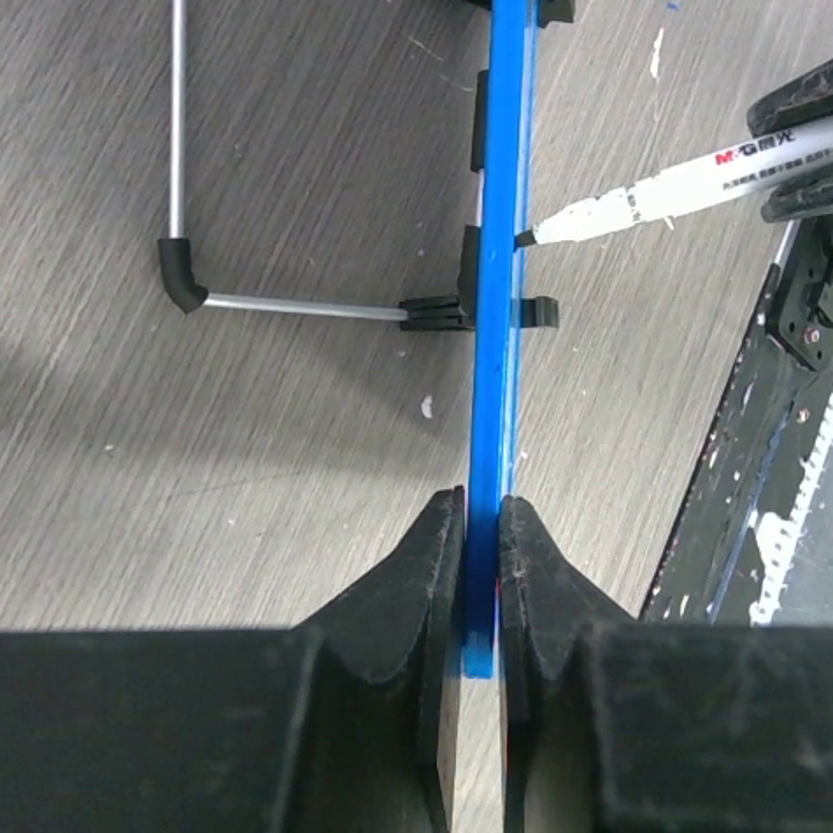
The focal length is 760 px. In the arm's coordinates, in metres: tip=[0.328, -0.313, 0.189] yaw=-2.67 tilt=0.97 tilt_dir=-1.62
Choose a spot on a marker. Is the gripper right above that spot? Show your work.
Marker: at (754, 165)
Where the gripper would land: (217, 438)
Gap right in the picture ~ 0.044 m
Gap up in the picture ~ 0.066 m
Picture right, in the arm's axes = (cos(yaw), sin(yaw)) = (cos(-2.67), sin(-2.67)) = (-0.891, -0.454)
Picture up, in the arm's axes = (-sin(yaw), cos(yaw)) = (0.454, -0.891)
Move = gap right * picture right + gap up * picture up = 0.044 * (-0.891, -0.454) + 0.066 * (0.454, -0.891) = (-0.009, -0.079) m
New position = tip + move = (0.328, -0.313) + (-0.009, -0.079) = (0.319, -0.392) m
Length of the move = sqrt((-0.009)**2 + (-0.079)**2) = 0.080 m
Lined up (within 0.02 m)? 0.080 >= 0.02, so no
